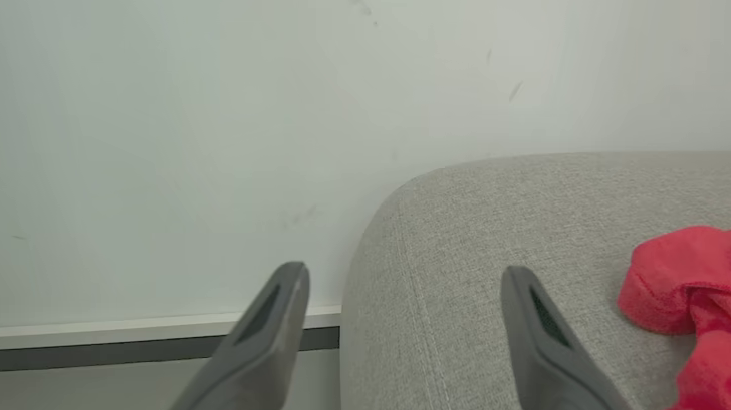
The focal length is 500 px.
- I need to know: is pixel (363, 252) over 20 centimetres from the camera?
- yes
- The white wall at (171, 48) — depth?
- 45.4 centimetres
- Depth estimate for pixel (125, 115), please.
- 48.2 centimetres
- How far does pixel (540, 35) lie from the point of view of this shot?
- 46.8 centimetres
